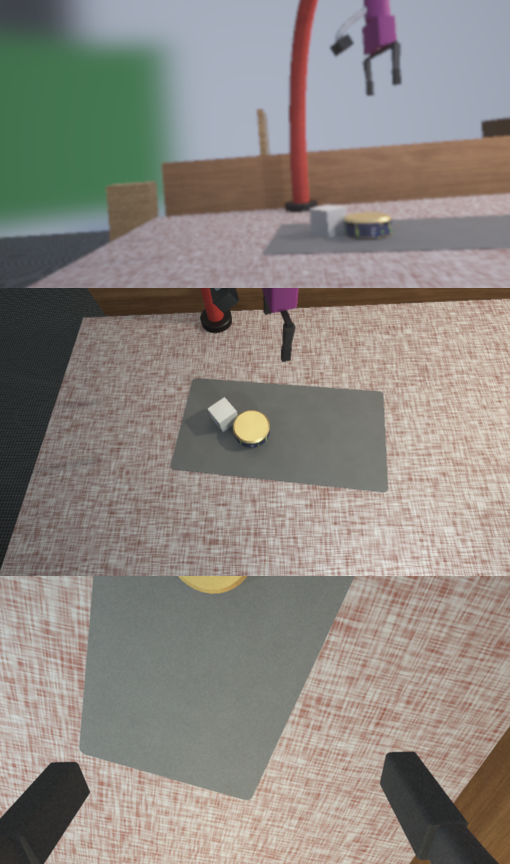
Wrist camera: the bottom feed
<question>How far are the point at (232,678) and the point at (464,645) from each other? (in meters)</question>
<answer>0.263 meters</answer>
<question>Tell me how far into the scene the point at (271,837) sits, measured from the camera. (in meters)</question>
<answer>0.503 meters</answer>
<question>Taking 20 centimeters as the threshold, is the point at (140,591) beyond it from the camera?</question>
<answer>yes</answer>
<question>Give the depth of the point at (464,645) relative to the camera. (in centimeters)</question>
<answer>34.3 centimeters</answer>
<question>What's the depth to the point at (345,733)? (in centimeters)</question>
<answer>40.3 centimeters</answer>
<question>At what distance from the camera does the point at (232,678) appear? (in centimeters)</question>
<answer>37.0 centimeters</answer>
